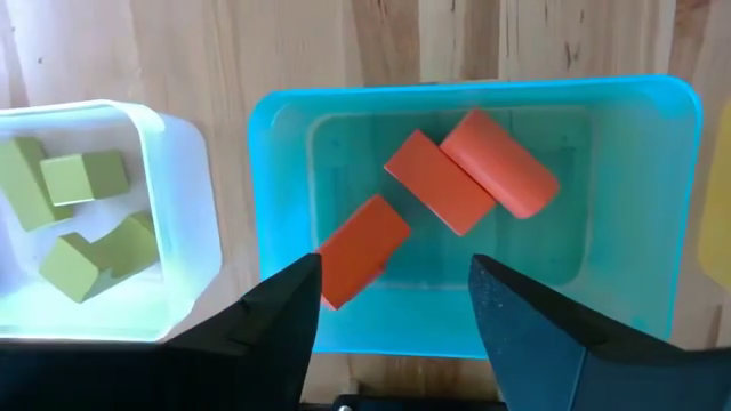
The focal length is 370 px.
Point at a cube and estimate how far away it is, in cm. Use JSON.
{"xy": [85, 176], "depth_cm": 22.4}
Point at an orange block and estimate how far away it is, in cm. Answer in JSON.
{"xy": [419, 166], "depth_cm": 20.4}
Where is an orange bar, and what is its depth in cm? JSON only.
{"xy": [359, 247], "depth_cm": 19.9}
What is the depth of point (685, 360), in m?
0.045
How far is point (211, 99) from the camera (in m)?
0.235
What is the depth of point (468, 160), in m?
0.196
